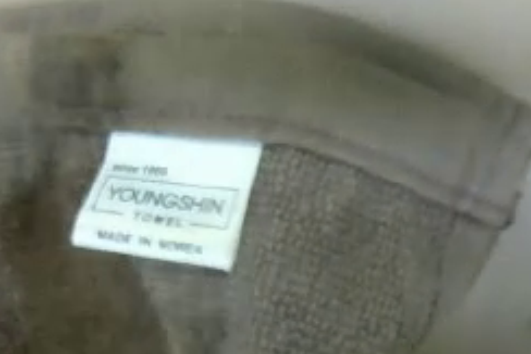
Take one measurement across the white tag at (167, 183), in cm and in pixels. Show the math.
True size ≈ 2.3 cm
Edges: (154, 260), (176, 138)
Size in the image = √((176 - 154)² + (260 - 138)²) = 124 px
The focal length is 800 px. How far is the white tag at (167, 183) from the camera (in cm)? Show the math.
Distance = focal length · true size / size in the image = 800 · 2.3 / 124 = 14.8 cm
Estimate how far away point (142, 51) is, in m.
0.149
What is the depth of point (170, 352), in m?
0.152
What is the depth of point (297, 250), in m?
0.135
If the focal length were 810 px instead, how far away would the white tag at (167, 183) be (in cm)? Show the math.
Distance = focal length · true size / size in the image = 810 · 2.3 / 124 = 15.0 cm
